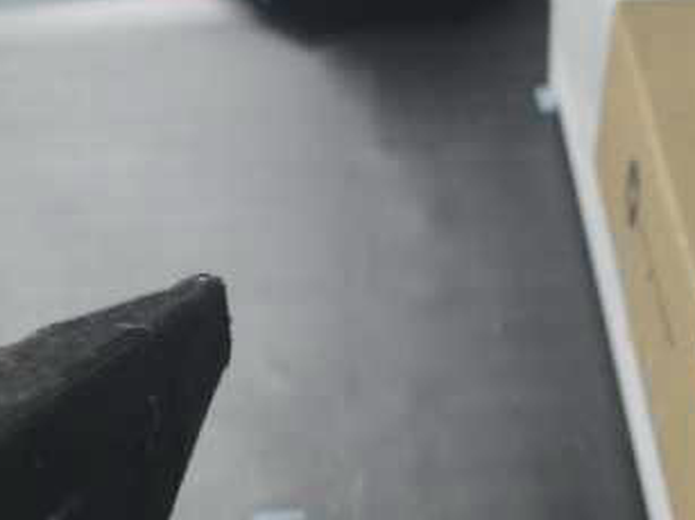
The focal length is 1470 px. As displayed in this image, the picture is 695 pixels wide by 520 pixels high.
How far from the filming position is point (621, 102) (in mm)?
509

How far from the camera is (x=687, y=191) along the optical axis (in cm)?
43.0

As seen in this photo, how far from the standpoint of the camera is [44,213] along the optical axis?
66.9 cm

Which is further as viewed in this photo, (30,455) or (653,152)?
(653,152)

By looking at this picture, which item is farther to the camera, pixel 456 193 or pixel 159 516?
pixel 456 193

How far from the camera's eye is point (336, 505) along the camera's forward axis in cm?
52.1

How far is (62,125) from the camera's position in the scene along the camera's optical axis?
2.379 feet

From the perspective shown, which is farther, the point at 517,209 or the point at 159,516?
the point at 517,209

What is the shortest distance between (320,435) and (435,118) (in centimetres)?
21.6

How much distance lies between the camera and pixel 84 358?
0.122 m

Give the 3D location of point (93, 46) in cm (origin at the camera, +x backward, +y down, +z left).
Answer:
(-78.3, -11.2, 13.2)

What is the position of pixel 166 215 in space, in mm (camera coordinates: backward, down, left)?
(-662, -20, 80)

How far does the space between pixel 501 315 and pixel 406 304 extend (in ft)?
0.130

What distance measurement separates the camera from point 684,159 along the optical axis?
44.4cm

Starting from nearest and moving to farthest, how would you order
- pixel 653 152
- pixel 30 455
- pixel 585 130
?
pixel 30 455 < pixel 653 152 < pixel 585 130

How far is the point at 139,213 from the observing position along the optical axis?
66.5cm

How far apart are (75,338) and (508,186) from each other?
54.6 centimetres

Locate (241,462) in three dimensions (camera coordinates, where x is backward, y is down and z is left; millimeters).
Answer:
(-542, 74, 39)

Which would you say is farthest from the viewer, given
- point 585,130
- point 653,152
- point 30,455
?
point 585,130

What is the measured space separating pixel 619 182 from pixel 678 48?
0.051m

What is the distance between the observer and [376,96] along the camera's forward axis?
0.730 metres

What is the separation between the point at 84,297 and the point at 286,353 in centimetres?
9.4

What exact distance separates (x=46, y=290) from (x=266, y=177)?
4.56 inches
